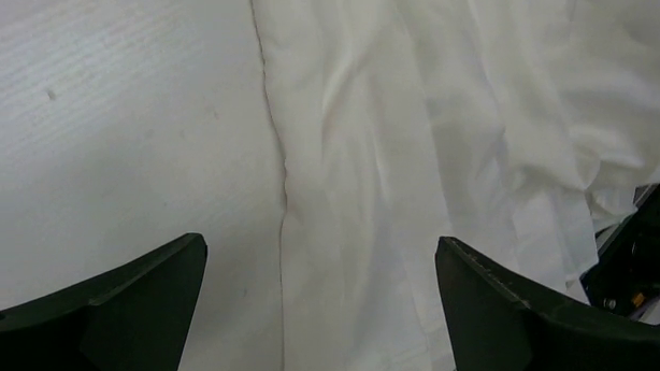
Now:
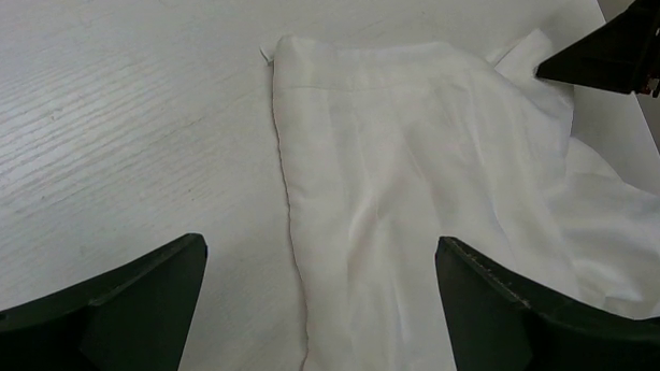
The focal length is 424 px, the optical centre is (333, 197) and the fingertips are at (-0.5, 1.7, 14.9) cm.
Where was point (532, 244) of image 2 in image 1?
[524, 106]
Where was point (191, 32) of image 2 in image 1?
out of view
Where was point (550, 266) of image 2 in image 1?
[544, 130]
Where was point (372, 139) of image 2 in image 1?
out of view
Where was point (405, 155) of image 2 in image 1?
[389, 8]
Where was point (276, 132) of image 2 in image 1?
out of view
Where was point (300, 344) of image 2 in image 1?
[278, 201]
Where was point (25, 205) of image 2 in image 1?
out of view
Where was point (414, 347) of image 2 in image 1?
[396, 208]
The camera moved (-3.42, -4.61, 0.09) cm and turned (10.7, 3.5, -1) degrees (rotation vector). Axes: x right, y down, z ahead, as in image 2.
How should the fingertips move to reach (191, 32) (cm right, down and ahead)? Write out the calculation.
Match in image 1: out of view, so can't triangulate
Depth ≈ 26.6 cm
Right of the camera = (x - centre x) · depth / focal length = (191 - 333) · 26.6 / 424 = -8.9 cm
Down from the camera = (y - centre y) · depth / focal length = (32 - 197) · 26.6 / 424 = -10.4 cm
From the fingertips = (right, down, depth) - fingertips = (-8.9, -10.4, 26.6) - (-0.5, 1.7, 14.9) = (-8.4, -12.1, 11.7) cm
Between the fingers? no
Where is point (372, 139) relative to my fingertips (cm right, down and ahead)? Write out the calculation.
Match in image 1: out of view, so can't triangulate
Depth ≈ 32.8 cm
Right of the camera = (x - centre x) · depth / focal length = (372 - 333) · 32.8 / 424 = 3.0 cm
Down from the camera = (y - centre y) · depth / focal length = (139 - 197) · 32.8 / 424 = -4.5 cm
From the fingertips = (right, down, depth) - fingertips = (3.0, -4.5, 32.8) - (-0.5, 1.7, 14.9) = (3.5, -6.2, 17.9) cm
Between the fingers? no
